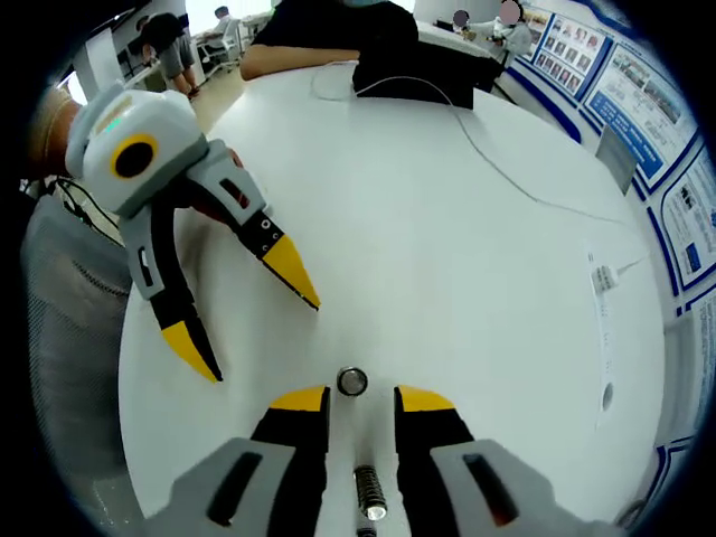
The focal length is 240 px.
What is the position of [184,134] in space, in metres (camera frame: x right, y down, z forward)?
(-0.102, -0.081, 0.087)

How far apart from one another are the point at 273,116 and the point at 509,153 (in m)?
0.369

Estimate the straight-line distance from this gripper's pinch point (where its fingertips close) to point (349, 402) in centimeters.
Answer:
3.9

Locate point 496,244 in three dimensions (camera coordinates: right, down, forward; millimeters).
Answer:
(137, -33, 214)

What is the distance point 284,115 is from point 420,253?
0.277 meters

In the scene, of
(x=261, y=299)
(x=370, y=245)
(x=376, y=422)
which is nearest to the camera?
(x=376, y=422)

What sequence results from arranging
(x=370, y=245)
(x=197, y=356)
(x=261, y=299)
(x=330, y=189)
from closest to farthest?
1. (x=197, y=356)
2. (x=261, y=299)
3. (x=370, y=245)
4. (x=330, y=189)

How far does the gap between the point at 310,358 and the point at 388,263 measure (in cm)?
9.7

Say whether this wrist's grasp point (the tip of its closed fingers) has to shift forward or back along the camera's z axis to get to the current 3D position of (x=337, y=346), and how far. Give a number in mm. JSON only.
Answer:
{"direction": "forward", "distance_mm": 40}

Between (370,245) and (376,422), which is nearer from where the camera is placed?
(376,422)

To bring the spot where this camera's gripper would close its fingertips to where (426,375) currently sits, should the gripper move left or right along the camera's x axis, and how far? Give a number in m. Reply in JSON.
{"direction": "right", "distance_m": 0.044}

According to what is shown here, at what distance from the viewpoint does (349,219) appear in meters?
0.207

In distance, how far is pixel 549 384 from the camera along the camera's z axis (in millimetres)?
163

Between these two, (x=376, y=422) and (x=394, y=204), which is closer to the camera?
(x=376, y=422)

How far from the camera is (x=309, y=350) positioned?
6.38 inches

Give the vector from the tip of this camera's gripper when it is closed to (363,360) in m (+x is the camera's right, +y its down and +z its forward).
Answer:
(-0.004, -0.001, 0.038)

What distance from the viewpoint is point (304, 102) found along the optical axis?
290 mm

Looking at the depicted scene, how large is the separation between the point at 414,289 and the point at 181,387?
213 mm

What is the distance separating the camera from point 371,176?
0.757 feet

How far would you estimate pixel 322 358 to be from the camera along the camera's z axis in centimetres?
16.1

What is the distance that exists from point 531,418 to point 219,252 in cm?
32.9

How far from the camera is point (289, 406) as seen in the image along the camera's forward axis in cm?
8.2

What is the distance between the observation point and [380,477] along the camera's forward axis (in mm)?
128

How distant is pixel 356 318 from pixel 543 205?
304mm

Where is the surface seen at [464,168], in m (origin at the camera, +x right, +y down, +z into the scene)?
(0.128, -0.135, 0.254)

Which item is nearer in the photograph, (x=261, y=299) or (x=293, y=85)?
(x=261, y=299)

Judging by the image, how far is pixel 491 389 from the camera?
160mm
